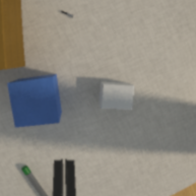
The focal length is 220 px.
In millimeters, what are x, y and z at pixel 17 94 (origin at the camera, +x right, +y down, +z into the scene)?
(-84, -3, 218)

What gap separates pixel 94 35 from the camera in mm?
264

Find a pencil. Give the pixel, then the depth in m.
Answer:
(38,187), 0.282 m

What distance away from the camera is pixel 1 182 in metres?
0.29

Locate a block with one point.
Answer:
(116, 96)

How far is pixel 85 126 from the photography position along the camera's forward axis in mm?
283

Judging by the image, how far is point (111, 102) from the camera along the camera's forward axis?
0.839 feet

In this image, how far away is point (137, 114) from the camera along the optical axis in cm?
28.8

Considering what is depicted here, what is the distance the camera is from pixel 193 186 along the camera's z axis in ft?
4.64

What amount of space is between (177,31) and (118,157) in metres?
0.19

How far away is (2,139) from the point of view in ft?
0.90

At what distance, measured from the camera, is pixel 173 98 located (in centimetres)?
29.0

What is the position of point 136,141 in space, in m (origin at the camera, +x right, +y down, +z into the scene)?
(0.054, 0.060, 0.295)
